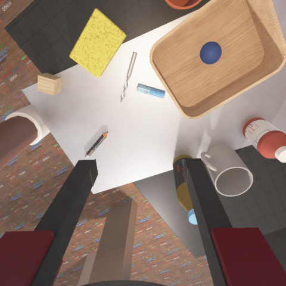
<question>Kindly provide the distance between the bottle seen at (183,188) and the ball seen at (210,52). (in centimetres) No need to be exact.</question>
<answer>28 centimetres.</answer>
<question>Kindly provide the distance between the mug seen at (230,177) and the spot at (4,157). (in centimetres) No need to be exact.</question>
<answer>52 centimetres.</answer>
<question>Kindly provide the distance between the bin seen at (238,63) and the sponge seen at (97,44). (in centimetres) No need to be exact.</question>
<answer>30 centimetres.</answer>
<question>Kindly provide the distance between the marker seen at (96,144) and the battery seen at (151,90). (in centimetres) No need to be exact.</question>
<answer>20 centimetres.</answer>
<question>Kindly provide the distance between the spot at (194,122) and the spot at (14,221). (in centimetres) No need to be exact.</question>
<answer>234 centimetres.</answer>
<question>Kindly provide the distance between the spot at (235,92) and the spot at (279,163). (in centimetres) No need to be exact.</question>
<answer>30 centimetres.</answer>
